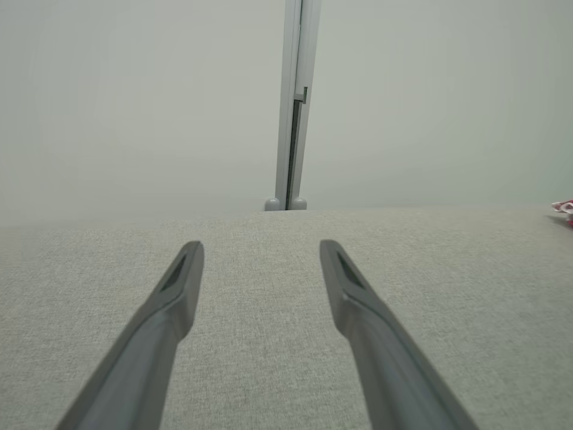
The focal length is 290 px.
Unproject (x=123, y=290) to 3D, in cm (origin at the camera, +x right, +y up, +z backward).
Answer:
(-14.0, -6.5, -23.8)

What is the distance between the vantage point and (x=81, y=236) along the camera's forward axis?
0.320 m

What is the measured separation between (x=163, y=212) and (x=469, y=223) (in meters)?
0.628

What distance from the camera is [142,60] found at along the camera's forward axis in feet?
1.823

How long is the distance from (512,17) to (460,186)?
1.336 ft

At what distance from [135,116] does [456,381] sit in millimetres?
669

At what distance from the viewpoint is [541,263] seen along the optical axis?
0.330m

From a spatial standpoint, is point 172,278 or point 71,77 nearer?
point 172,278

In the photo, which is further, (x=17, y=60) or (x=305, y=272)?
(x=17, y=60)

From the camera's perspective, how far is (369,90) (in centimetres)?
67.9

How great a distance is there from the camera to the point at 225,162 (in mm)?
685

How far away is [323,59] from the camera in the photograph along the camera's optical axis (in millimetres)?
631

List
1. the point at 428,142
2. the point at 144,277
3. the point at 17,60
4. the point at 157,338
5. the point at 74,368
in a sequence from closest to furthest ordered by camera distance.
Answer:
the point at 157,338, the point at 74,368, the point at 144,277, the point at 17,60, the point at 428,142

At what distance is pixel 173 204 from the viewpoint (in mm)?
701

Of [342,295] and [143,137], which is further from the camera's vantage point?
[143,137]

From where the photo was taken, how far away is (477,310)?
0.816ft

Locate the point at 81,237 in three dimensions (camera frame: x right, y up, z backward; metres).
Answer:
(-0.236, -0.026, -0.318)

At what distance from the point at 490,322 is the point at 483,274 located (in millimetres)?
75

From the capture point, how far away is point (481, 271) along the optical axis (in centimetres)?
30.2

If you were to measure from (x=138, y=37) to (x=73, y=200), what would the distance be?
385 millimetres

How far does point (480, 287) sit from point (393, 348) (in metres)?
0.268

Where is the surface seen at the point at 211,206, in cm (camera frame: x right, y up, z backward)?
(-18.9, 2.2, -72.7)

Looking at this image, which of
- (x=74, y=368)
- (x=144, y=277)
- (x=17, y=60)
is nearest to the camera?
(x=74, y=368)
